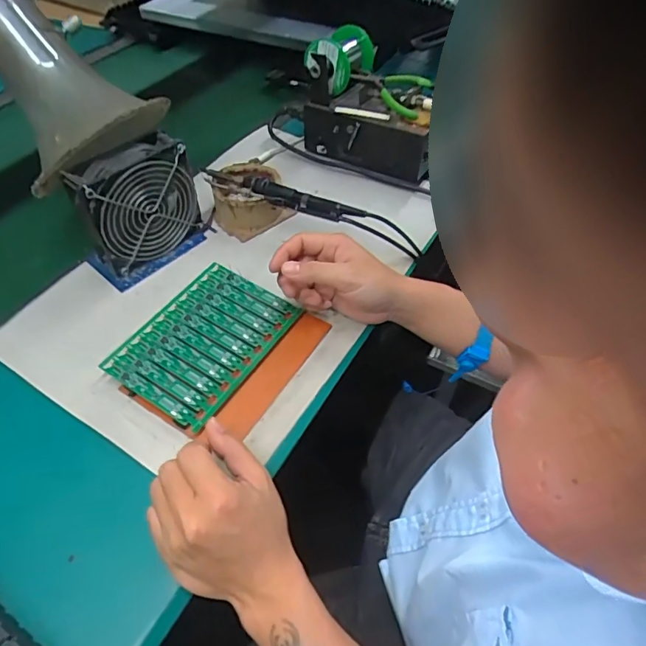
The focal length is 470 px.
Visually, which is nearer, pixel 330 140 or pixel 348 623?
pixel 348 623

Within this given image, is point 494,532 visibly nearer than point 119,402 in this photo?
Yes

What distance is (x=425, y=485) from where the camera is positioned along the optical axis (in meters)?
0.47

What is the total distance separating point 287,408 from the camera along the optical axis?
43.4 cm

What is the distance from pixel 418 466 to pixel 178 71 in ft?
2.60

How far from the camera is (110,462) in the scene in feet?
1.31

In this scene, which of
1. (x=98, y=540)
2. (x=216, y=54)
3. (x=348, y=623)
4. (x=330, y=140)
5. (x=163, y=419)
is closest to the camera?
(x=98, y=540)

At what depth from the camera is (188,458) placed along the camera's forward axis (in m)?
0.34

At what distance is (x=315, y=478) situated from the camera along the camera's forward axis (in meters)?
0.74

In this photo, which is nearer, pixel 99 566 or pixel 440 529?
pixel 99 566

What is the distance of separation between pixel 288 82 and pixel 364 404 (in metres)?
0.55

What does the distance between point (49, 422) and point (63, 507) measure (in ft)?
0.26

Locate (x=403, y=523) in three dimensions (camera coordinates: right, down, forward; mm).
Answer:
(77, 191, 451)

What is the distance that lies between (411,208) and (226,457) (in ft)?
1.32

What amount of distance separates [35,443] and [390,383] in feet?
1.74

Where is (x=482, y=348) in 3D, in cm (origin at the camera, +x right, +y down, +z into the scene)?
(16.4, 2.6, 48.7)

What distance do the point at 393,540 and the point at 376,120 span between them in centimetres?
49.4

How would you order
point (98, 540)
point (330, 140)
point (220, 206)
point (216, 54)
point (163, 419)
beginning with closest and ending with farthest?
point (98, 540) < point (163, 419) < point (220, 206) < point (330, 140) < point (216, 54)

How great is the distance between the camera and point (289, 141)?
0.72 meters

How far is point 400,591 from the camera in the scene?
432 mm

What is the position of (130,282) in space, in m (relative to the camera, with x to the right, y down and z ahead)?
(-0.214, -0.045, 0.528)

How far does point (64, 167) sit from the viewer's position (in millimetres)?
461

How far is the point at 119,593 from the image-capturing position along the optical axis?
345mm
